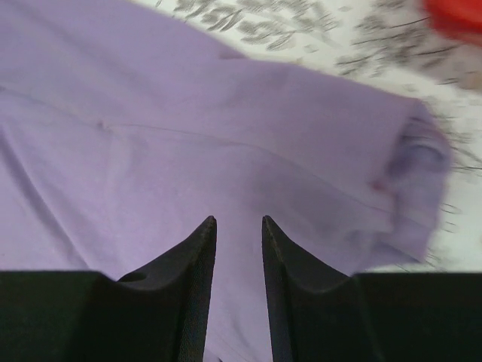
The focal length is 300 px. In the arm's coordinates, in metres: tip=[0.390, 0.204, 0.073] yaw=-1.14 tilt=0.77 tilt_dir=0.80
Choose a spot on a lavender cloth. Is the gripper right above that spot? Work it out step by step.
Lavender cloth: at (141, 128)
Where the gripper would land: (267, 200)
Error right in the picture ≈ -0.099 m
Error up in the picture ≈ 0.049 m
Picture right, in the arm's axes = (cos(yaw), sin(yaw)) = (cos(-1.14), sin(-1.14)) = (0.418, -0.909)
Picture up, in the arm's axes = (-sin(yaw), cos(yaw)) = (0.909, 0.418)
Move = error right × picture right + error up × picture up = -0.099 × (0.418, -0.909) + 0.049 × (0.909, 0.418) = (0.003, 0.110) m
Target = tip + move = (0.390, 0.204) + (0.003, 0.110) = (0.393, 0.314) m
Length of the move = √(0.003² + 0.110²) = 0.110 m
Lined up (within 0.02 m)? 0.110 ≥ 0.02, so no
